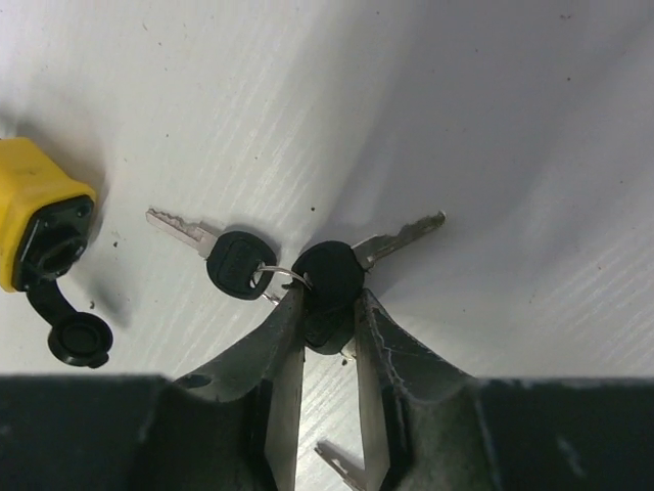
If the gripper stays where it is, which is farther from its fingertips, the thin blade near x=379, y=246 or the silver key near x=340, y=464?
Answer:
The silver key
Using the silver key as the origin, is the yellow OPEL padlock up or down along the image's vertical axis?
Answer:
Up
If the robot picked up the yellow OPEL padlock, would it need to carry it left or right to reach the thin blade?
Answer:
Right
